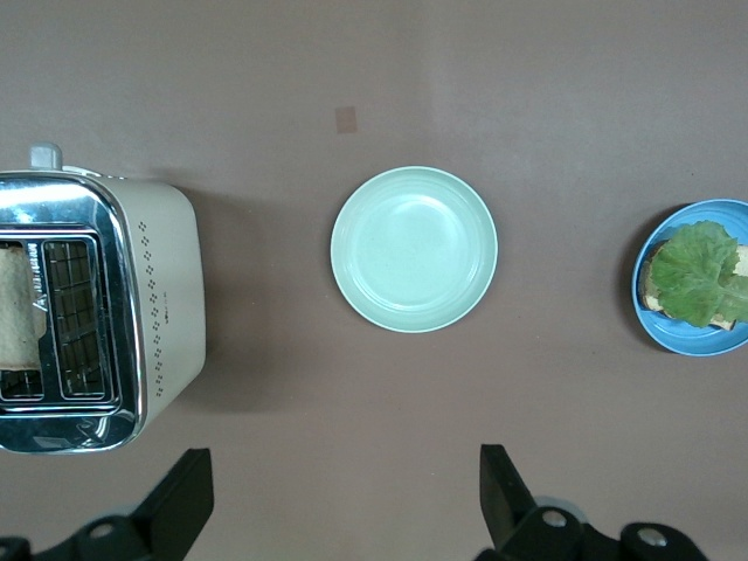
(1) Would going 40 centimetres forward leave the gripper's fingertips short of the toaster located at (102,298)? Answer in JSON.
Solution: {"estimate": false}
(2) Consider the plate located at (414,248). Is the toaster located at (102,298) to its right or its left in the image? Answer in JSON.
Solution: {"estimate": "left"}
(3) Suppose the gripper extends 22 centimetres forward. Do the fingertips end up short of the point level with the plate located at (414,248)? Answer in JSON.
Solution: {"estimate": true}
